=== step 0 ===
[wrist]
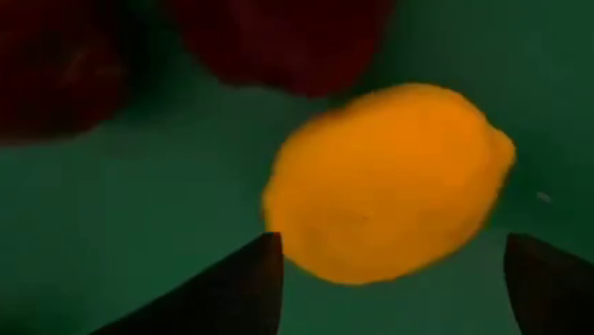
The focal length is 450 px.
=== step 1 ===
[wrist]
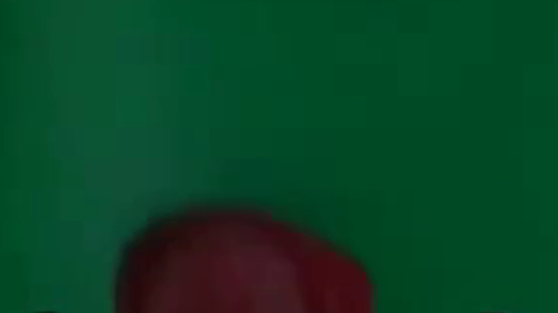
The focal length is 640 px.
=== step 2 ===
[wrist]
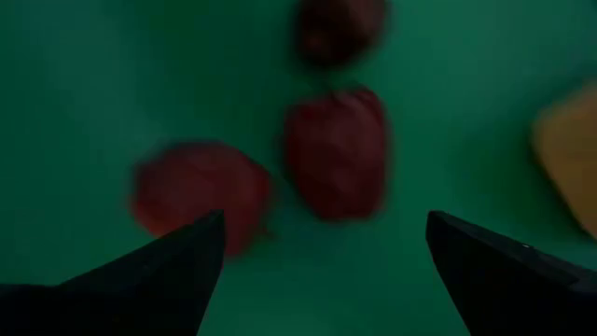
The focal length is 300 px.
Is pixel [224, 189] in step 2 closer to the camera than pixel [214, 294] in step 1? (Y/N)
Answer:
Y.
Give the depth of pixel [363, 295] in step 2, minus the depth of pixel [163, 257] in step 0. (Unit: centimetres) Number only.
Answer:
3.9
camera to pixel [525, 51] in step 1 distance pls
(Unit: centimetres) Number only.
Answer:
25.7
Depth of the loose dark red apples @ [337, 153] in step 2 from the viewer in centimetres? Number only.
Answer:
17.0
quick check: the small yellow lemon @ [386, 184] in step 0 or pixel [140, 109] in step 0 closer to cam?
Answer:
small yellow lemon @ [386, 184] in step 0
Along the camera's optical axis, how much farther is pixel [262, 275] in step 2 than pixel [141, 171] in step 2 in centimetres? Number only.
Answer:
4.0
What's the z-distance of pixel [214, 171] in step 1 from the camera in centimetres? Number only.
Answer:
24.9
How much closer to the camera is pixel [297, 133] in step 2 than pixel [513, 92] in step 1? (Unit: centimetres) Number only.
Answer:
7.6
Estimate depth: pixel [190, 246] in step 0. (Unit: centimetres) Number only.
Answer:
17.1
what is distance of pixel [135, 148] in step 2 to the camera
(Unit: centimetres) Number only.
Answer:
20.6
